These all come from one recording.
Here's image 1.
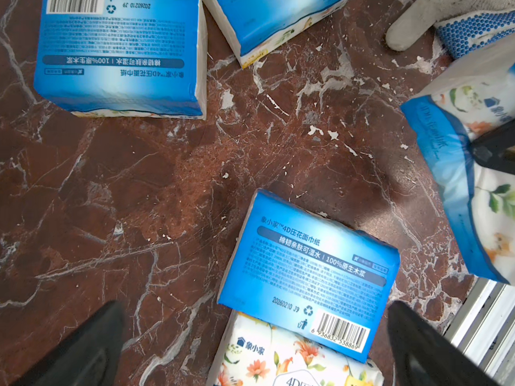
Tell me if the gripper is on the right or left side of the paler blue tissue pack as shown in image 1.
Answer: Right.
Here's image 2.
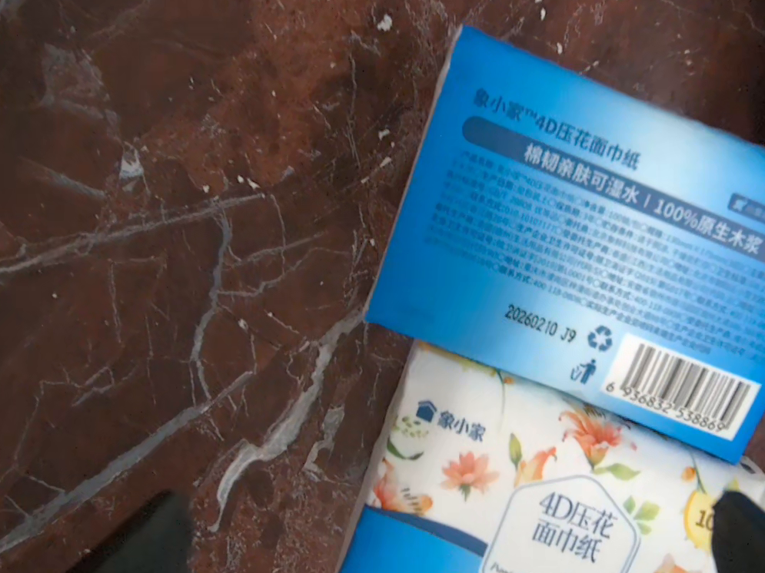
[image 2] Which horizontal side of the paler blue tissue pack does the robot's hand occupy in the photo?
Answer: Left.
